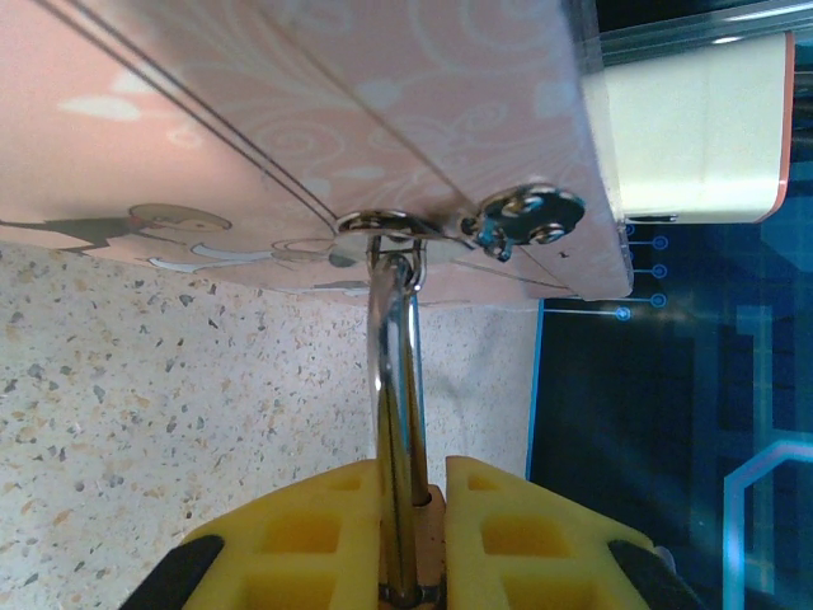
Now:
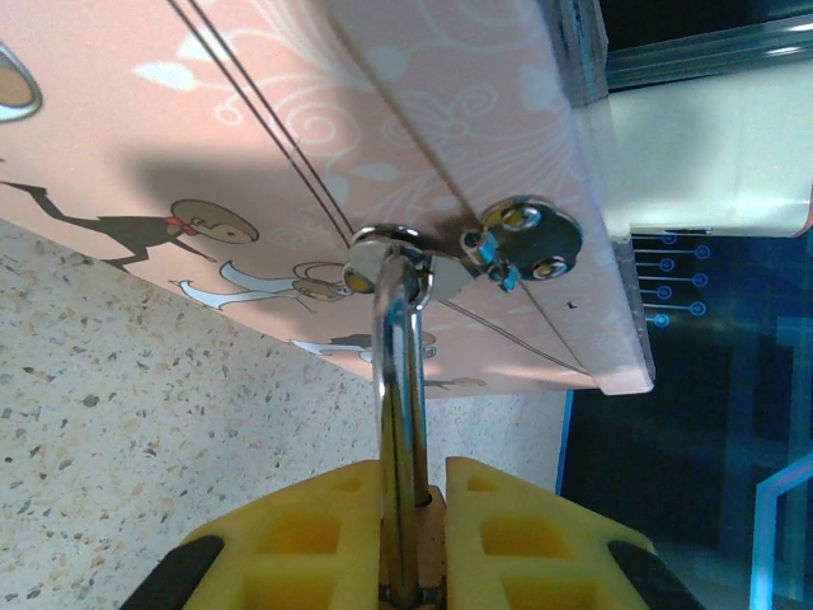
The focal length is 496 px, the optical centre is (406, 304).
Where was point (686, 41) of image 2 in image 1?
[636, 30]
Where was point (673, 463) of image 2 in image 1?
[642, 459]
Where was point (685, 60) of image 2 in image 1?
[636, 49]
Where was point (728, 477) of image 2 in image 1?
[696, 470]
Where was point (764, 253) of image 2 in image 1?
[720, 242]
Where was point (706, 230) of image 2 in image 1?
[671, 217]
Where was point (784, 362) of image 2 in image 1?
[745, 351]
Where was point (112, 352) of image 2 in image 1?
out of view
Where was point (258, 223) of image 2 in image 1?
moved
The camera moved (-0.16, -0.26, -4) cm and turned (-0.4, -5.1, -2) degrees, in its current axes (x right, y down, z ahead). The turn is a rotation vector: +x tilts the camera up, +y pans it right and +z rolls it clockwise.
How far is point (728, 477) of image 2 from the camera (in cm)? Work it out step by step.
Match in image 1: (696, 470)
Lens distortion: small
With the camera's turn undone = (696, 470) rotated by (0.4, 5.1, 2) degrees = (751, 487)
Disparity in x = 751 - 728 = 23 px
Pixels from centre = 751 - 406 = 345 px
Depth = (focal length × move right - pixels from centre × move ahead) / disparity = (496 × (-0.16) - 345 × (-4)) / 23 = (-79.36 - (-1380)) / 23 = 1300.64 / 23 = 56.5 cm
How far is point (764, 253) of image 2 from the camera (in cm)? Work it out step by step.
Match in image 1: (720, 242)
Lens distortion: small
With the camera's turn undone = (720, 242) rotated by (0.4, 5.1, 2) degrees = (788, 247)
Disparity in x = 788 - 764 = 24 px
Pixels from centre = 788 - 406 = 382 px
Depth = (focal length × move right - pixels from centre × move ahead) / disparity = (496 × (-0.16) - 382 × (-4)) / 24 = (-79.36 - (-1528)) / 24 = 1448.64 / 24 = 60.4 cm
